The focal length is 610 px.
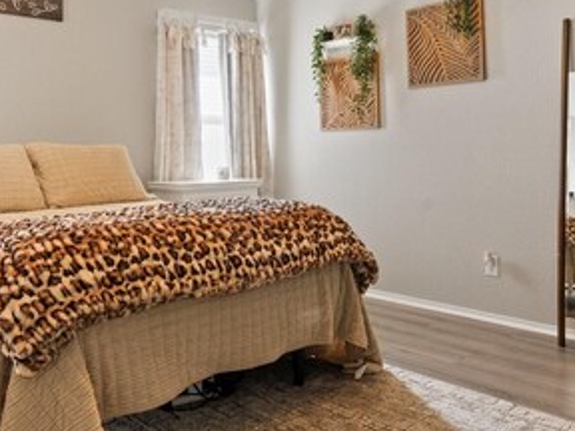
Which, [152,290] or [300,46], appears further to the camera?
[300,46]

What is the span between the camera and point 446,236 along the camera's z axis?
401cm

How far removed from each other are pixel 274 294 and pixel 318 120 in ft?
8.20

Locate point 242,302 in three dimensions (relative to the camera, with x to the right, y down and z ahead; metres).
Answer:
(-0.18, 0.33, 2.32)

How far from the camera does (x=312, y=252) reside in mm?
2509

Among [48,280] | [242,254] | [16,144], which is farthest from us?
[16,144]

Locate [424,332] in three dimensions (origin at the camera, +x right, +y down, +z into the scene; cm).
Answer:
(77, 67, 362)

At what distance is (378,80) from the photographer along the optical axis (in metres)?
4.28

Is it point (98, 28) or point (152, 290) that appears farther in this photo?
point (98, 28)

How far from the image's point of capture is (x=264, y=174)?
4.97 meters

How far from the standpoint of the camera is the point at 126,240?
1.95 meters

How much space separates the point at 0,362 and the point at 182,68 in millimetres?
3085

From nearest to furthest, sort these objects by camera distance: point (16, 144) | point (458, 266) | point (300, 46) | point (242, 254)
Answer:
point (242, 254)
point (16, 144)
point (458, 266)
point (300, 46)

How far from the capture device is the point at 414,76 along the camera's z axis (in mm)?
4078

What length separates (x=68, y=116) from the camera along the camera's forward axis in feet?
12.7

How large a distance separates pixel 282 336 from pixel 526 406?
103cm

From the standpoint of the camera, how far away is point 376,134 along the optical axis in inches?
171

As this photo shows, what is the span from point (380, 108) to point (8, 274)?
310cm

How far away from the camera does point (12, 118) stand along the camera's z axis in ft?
11.8

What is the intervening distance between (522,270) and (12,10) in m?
3.41

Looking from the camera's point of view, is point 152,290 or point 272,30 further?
point 272,30

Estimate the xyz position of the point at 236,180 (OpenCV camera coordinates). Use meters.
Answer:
(-0.40, -0.27, 4.58)

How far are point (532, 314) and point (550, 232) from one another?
1.63 feet
